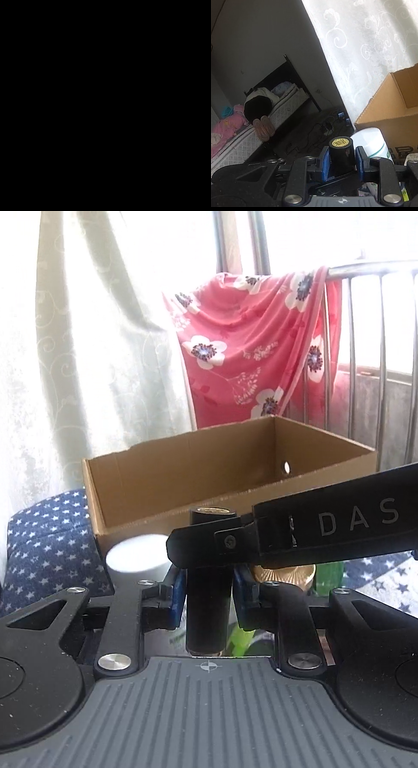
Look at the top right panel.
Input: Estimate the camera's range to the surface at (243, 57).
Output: Approximately 2912 mm.
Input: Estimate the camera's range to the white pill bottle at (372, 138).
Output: Approximately 206 mm.
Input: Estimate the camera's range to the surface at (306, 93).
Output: Approximately 2416 mm.
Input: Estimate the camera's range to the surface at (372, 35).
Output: Approximately 600 mm.
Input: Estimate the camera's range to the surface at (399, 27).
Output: Approximately 792 mm.
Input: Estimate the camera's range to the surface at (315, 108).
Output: Approximately 2531 mm.
